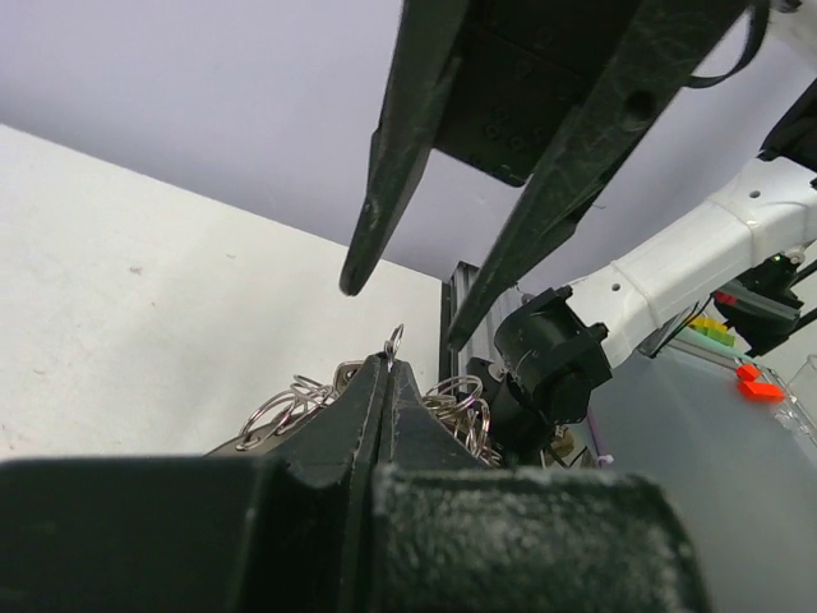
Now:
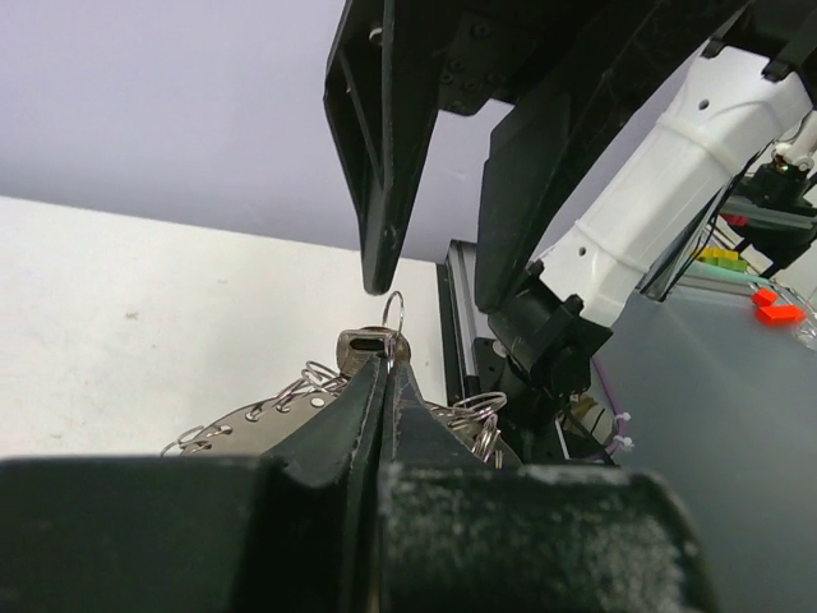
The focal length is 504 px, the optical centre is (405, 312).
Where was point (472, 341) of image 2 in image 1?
[468, 360]
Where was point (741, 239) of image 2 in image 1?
[725, 318]
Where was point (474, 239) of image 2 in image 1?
[480, 263]
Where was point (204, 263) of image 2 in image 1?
[216, 235]
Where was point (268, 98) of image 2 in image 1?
[311, 89]
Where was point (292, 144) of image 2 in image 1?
[324, 138]
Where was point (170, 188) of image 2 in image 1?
[193, 157]
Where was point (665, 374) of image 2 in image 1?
[649, 427]
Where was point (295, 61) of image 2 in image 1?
[344, 58]
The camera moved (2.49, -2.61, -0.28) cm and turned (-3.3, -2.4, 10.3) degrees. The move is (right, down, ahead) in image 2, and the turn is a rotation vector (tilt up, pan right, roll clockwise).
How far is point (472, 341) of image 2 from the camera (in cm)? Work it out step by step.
Same point in image 1: (468, 360)
Lens distortion: small
Corrected for the turn = (468, 360) rotated by (3.3, 2.4, -10.3) degrees = (494, 317)
Parallax in y = 317 - 341 = -24 px
Pixels from centre = 317 - 312 = 5 px
Depth = (focal length * move down - pixels from centre * move ahead) / parallax = (504 * (-2.61) - 5 * (-0.28)) / (-24) = (-1315.44 - (-1.4)) / (-24) = -1314.04 / (-24) = 54.8 cm
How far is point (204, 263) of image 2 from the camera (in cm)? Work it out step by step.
Same point in image 1: (216, 235)
Lens distortion: small
Corrected for the turn = (216, 235) rotated by (3.3, 2.4, -10.3) degrees = (225, 240)
Parallax in y = 240 - 263 = -23 px
Pixels from centre = 240 - 312 = -72 px
Depth = (focal length * move down - pixels from centre * move ahead) / parallax = (504 * (-2.61) - (-72) * (-0.28)) / (-23) = (-1315.44 - 20.16) / (-23) = -1335.6 / (-23) = 58.1 cm
